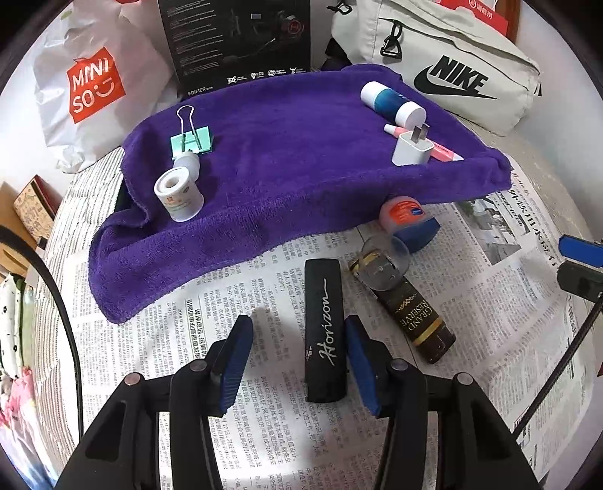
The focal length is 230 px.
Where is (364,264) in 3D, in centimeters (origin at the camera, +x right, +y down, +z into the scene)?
(3.9, 0.1, 13.1)

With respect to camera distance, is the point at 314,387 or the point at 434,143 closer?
the point at 314,387

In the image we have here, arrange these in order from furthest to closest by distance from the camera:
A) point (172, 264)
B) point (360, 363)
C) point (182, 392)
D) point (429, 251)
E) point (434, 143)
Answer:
point (434, 143) → point (429, 251) → point (172, 264) → point (360, 363) → point (182, 392)

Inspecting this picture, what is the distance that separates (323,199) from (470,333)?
0.127 metres

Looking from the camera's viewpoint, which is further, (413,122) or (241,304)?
(413,122)

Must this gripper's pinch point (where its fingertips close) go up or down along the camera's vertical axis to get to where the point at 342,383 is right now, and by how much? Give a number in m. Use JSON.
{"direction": "down", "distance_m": 0.025}

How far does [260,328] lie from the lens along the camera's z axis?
0.126 metres

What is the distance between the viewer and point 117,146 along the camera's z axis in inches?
9.27

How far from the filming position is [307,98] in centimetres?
23.1

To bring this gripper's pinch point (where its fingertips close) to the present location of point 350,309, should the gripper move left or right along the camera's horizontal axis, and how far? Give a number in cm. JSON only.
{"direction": "right", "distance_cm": 3.0}

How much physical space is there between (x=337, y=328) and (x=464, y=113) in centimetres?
38.1

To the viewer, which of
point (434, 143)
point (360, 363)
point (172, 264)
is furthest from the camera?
point (434, 143)

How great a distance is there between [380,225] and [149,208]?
172 millimetres

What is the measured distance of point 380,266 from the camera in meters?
0.129

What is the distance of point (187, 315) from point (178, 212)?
73 mm

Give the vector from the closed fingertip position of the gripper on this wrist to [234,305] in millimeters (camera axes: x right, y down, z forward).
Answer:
(-37, -9, 2)

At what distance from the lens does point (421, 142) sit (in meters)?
0.152

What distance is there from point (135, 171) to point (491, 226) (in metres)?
0.316

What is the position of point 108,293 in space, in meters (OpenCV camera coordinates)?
(-0.124, 0.021, 0.114)

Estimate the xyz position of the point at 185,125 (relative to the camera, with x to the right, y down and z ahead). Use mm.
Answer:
(-128, -155, 207)

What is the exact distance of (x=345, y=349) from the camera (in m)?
0.108

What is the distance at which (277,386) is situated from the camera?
0.110 meters

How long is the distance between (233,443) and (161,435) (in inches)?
1.93

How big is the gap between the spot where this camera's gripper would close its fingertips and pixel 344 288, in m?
0.034

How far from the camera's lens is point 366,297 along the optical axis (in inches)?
5.17

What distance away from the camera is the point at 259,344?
0.399 ft

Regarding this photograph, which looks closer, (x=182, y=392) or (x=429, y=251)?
(x=182, y=392)
